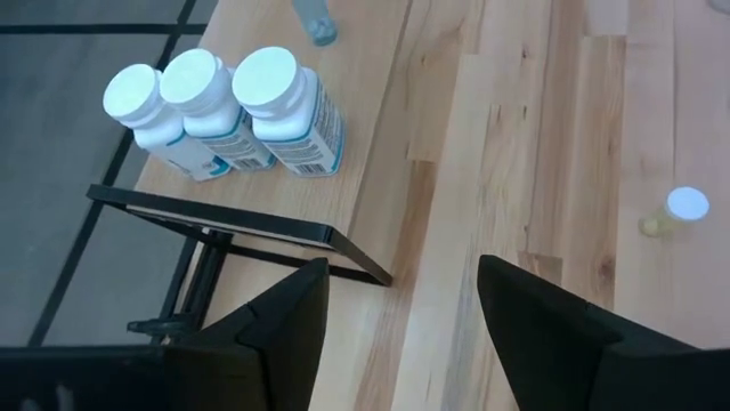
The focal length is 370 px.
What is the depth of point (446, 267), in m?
0.37
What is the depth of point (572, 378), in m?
0.06
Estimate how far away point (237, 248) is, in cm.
43.9
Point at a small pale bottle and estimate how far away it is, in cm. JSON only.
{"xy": [686, 207], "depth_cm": 27.8}
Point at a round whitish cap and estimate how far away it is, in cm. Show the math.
Pixel: (267, 78)
Edges: (241, 105), (291, 54)
Size in pixels = √((291 − 241)² + (105 − 54)²) = 71 px
Real size ≈ 3.9 cm
Depth = focal length × real size ÷ size in pixels = 370 × 3.9 ÷ 71 = 20.3 cm
